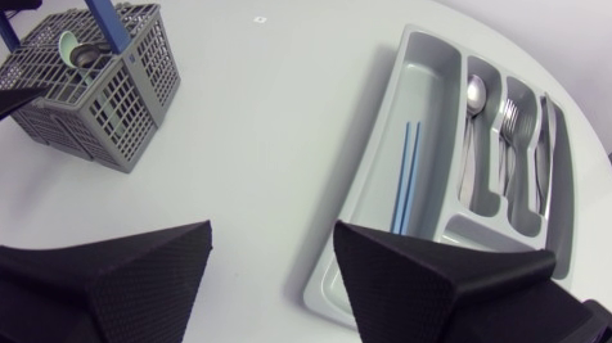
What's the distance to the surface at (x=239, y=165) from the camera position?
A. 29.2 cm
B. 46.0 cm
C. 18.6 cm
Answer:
A.
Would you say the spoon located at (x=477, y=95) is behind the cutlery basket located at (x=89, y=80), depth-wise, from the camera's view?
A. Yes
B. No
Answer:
A.
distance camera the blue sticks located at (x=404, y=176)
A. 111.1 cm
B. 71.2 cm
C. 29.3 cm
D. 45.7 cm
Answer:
C.
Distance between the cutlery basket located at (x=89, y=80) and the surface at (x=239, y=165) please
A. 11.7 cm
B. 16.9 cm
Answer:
B.
